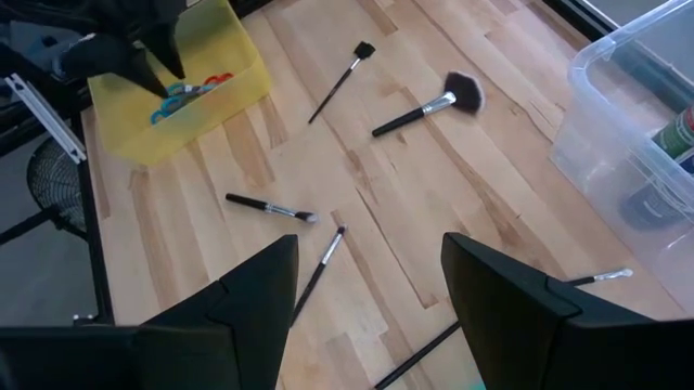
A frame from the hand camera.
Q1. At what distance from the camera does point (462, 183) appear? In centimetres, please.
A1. Roughly 42.4 cm

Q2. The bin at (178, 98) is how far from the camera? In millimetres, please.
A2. Roughly 560 mm

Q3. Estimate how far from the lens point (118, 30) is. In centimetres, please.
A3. Roughly 39.0 cm

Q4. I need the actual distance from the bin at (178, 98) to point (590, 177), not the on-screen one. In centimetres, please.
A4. Roughly 56.8 cm

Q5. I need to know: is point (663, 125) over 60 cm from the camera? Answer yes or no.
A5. No

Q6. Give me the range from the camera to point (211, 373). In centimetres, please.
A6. Roughly 5.1 cm

